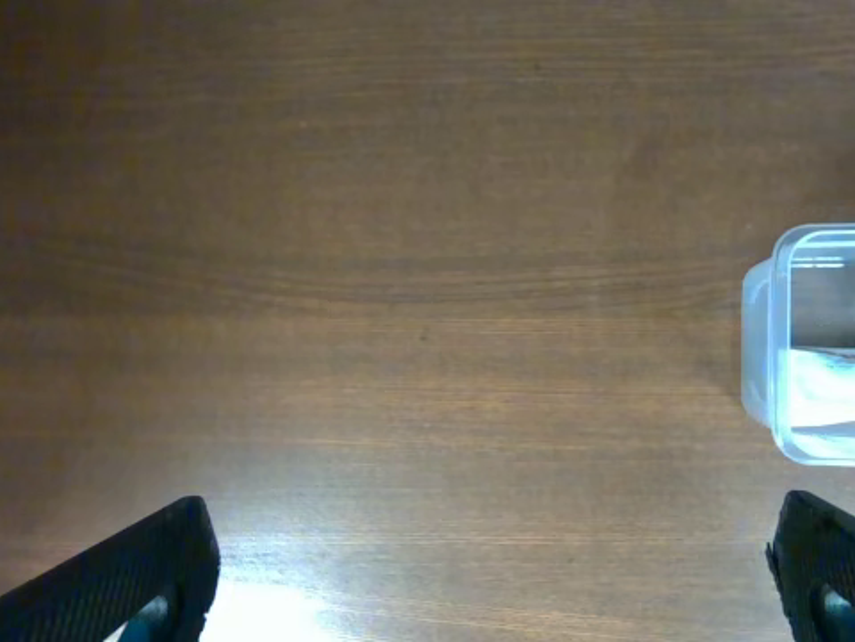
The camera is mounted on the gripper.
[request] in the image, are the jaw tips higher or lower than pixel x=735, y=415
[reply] lower
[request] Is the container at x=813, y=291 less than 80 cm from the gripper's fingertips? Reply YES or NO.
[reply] YES
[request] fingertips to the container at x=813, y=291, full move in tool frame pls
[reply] 22.3 cm to the right; 8.9 cm down; 30.9 cm forward
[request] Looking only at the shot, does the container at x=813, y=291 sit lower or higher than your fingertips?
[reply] higher
